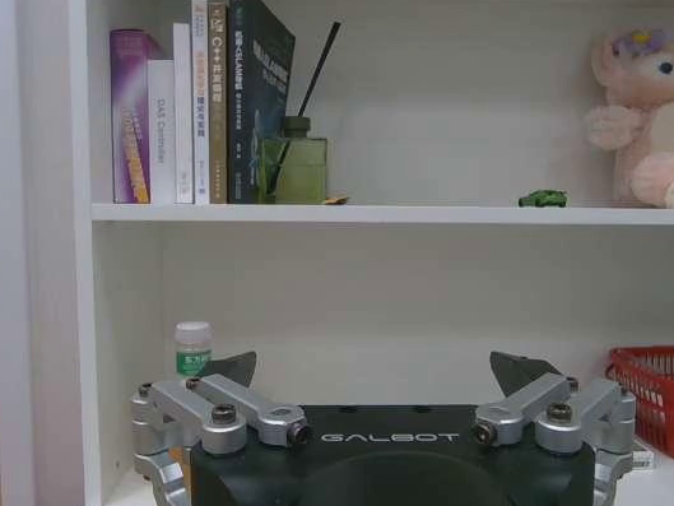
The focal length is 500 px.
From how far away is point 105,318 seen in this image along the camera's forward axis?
22.93 inches

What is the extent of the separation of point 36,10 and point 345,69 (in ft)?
1.552

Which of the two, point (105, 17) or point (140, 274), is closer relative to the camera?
point (105, 17)

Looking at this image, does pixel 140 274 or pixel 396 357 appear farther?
pixel 396 357

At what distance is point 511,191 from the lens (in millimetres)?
778

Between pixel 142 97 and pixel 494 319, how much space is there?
0.612 metres

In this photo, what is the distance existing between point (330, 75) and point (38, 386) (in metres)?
0.673

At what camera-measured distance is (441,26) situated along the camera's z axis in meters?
0.770

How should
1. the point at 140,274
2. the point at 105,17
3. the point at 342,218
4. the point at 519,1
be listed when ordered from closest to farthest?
the point at 342,218
the point at 105,17
the point at 140,274
the point at 519,1

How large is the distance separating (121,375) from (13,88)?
1.544 ft

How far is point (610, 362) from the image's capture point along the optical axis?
829mm

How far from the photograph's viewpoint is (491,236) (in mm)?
805

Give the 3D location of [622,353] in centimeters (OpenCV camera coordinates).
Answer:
(46.0, 16.2, 79.6)

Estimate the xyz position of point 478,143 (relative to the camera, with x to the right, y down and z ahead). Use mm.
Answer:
(225, -175, 790)

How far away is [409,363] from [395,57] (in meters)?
0.487

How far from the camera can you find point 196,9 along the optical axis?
0.551 meters

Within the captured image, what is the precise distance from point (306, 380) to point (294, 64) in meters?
0.499

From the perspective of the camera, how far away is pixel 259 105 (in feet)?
2.101

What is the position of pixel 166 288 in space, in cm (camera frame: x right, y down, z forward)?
(-26.7, 5.5, 79.1)

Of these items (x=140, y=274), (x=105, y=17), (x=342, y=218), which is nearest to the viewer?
(x=342, y=218)

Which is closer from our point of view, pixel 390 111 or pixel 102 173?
pixel 102 173

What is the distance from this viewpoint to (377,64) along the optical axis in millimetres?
773

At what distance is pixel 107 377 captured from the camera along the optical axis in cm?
58.8
